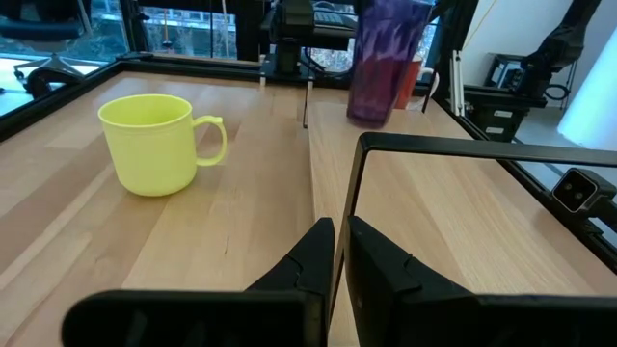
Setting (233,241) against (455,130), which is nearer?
(233,241)

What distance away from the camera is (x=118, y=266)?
0.266m

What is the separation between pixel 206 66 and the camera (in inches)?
28.79

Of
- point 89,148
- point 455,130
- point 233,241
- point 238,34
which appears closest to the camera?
point 233,241

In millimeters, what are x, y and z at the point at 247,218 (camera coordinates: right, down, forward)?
(-68, 45, 334)

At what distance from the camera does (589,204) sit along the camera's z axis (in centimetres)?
36.8

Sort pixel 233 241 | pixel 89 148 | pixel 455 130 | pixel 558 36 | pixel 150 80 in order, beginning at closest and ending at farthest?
pixel 233 241
pixel 89 148
pixel 455 130
pixel 150 80
pixel 558 36

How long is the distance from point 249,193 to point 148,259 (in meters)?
0.130

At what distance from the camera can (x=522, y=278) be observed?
0.869 ft

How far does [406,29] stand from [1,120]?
541 millimetres

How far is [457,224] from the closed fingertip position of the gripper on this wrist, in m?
0.233

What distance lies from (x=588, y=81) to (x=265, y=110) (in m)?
3.051

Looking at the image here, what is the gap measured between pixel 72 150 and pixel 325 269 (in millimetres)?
461

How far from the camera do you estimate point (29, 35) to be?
2.335 meters

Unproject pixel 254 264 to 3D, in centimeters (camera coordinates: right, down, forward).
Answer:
(-5.2, 8.1, 28.5)

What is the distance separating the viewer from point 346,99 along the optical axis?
69.4cm

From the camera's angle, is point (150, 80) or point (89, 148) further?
point (150, 80)

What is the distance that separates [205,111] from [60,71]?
0.256 m

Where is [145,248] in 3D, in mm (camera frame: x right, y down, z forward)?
(-153, 66, 286)

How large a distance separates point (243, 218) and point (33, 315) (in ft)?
0.585

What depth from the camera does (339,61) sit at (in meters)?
0.814

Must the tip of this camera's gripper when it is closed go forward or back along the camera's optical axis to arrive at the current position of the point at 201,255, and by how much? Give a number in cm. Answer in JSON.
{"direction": "forward", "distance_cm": 17.6}

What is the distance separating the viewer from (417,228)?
0.946ft

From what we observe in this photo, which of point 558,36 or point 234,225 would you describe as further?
point 558,36

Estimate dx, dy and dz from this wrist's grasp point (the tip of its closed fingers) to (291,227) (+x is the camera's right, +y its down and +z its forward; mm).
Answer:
(-31, 35, 219)

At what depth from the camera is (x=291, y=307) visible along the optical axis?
0.034 m

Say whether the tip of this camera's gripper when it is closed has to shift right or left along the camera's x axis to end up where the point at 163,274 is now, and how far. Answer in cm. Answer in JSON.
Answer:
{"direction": "left", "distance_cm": 13.7}
